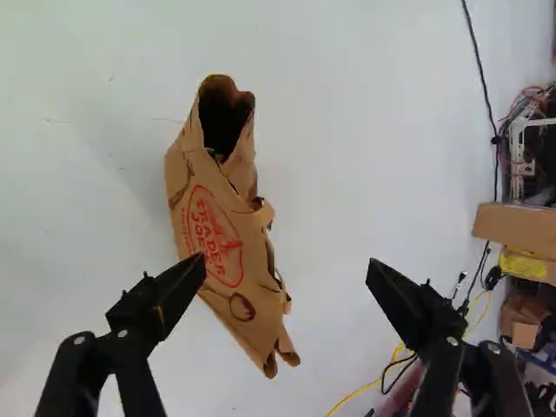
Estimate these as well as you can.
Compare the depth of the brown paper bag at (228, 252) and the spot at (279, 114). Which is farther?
the spot at (279, 114)
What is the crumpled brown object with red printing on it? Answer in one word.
Bag
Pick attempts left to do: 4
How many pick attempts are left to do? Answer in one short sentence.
There are 4 pick attempts left to do.
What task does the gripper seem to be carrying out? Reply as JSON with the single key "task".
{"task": "reaching toward a paper bag to grasp it"}
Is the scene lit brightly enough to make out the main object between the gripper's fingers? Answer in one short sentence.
Yes, the lighting is bright enough to see the main object clearly.
